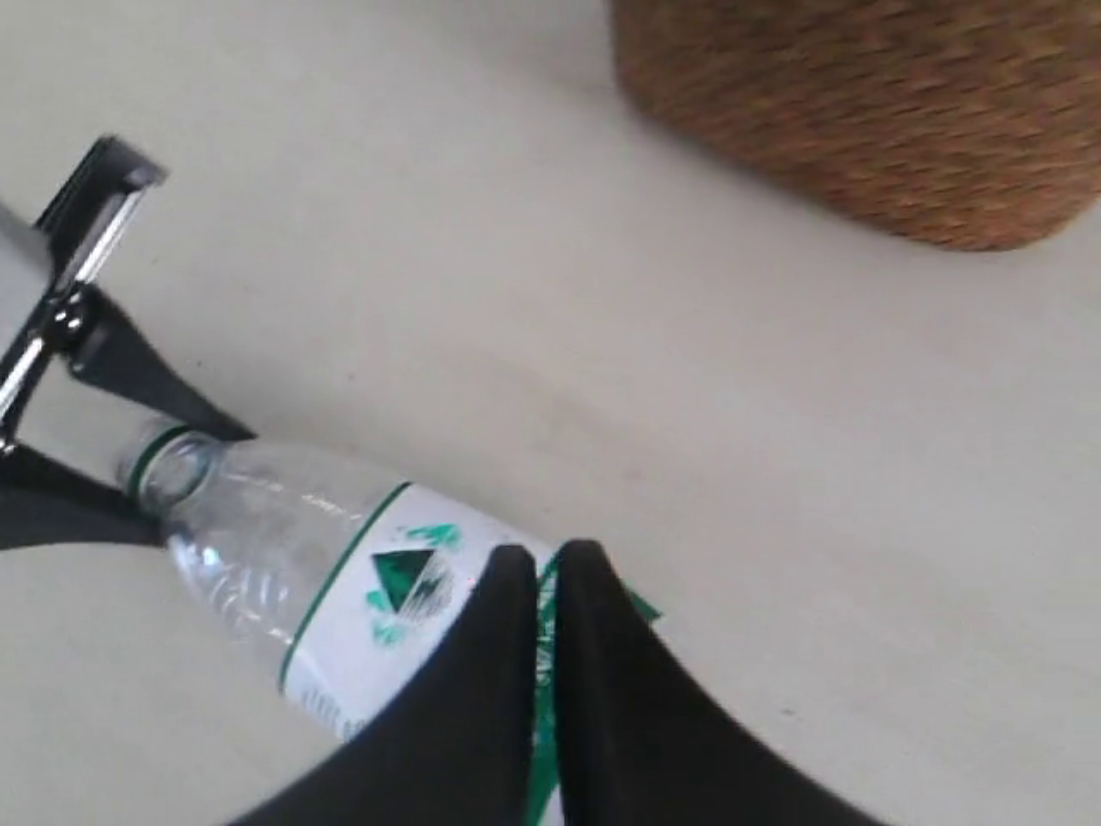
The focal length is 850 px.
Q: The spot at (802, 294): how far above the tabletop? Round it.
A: Its height is 0 centimeters.
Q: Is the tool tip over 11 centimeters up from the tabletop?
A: yes
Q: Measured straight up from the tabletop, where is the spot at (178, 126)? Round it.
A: It's 0 centimeters up.
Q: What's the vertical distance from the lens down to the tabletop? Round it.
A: The camera is at 29 centimeters.
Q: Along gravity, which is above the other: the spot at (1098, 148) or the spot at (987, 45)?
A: It's the spot at (987, 45).
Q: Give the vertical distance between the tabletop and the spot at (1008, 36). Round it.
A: Its height is 13 centimeters.
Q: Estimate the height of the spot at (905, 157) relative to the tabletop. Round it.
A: It's 6 centimeters up.
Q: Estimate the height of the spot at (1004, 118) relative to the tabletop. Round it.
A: Its height is 9 centimeters.
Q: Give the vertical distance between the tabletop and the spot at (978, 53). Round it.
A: It's 12 centimeters up.
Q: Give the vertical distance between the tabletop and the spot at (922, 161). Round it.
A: Its height is 6 centimeters.
